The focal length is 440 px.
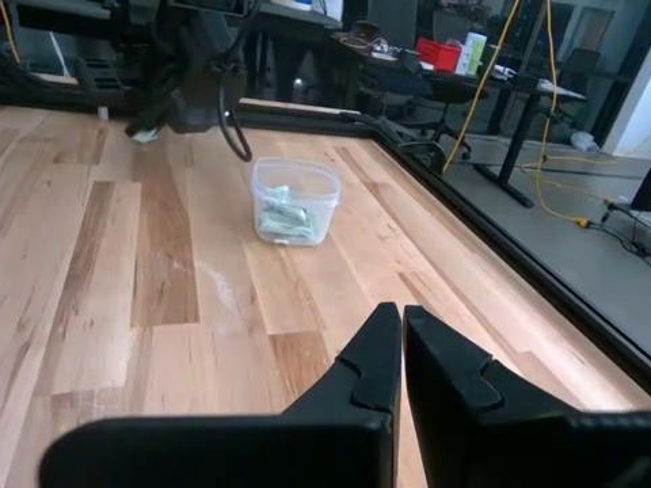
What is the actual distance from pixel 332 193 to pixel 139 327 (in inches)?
8.03

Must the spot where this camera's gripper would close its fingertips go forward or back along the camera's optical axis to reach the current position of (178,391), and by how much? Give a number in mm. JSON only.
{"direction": "forward", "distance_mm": 153}

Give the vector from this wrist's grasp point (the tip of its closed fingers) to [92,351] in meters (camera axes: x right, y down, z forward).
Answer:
(-0.160, 0.046, 0.170)

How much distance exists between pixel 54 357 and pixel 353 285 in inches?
8.49

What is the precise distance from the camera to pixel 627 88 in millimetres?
3950

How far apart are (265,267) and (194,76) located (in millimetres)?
212

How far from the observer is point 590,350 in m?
0.353

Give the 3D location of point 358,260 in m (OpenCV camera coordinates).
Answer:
(0.032, 0.016, 0.418)

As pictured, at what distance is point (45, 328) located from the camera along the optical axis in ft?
0.944

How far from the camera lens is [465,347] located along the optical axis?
7.7 cm

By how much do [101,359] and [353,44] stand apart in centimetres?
244.0

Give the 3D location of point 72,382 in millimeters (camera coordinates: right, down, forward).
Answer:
(-140, 77, 256)

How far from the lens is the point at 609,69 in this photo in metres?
3.939

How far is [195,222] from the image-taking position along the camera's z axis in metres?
0.428

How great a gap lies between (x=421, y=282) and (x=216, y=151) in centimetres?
33.9

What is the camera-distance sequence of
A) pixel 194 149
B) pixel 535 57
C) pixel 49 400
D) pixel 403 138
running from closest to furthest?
1. pixel 49 400
2. pixel 194 149
3. pixel 403 138
4. pixel 535 57

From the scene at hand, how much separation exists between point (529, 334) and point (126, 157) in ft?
1.539

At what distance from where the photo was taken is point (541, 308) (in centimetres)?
39.9

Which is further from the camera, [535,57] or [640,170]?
[640,170]

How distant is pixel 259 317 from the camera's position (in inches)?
12.89

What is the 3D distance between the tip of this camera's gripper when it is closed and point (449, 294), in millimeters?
300

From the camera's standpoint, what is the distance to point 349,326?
13.14 inches

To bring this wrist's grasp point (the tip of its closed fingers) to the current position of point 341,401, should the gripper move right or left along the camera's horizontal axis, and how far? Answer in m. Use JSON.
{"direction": "left", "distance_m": 0.018}

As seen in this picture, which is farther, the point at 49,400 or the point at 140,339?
the point at 140,339

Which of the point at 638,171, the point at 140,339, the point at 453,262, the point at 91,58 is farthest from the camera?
the point at 638,171

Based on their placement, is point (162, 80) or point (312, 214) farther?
point (162, 80)

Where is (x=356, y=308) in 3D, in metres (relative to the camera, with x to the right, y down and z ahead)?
(0.025, 0.052, 0.355)
